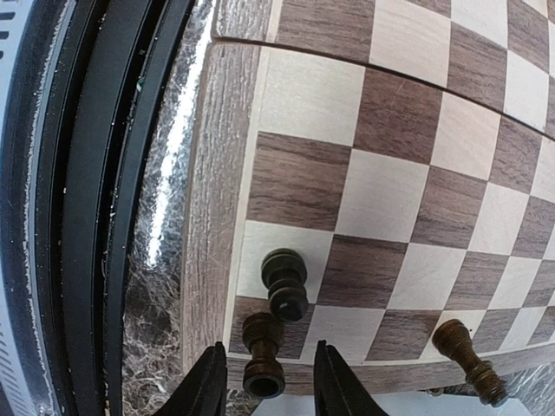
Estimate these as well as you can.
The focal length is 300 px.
How far does point (195, 20) lie from the point of view of this shot? Roughly is fine.
Answer:
10 centimeters
What's the distance to point (522, 127) from the camera position? Roughly is fine.
Answer:
9 centimeters
What's the distance from my viewpoint to point (245, 133)? Roughly is fine.
Answer:
9 centimeters
Point (233, 230) — depth? Roughly is fine.
Answer:
10 centimeters
Estimate the camera's range to point (467, 204). Roughly is fine.
Answer:
10 centimeters
Can you tell me which is farther away, point (79, 90) or point (215, 27)?
Answer:
point (79, 90)
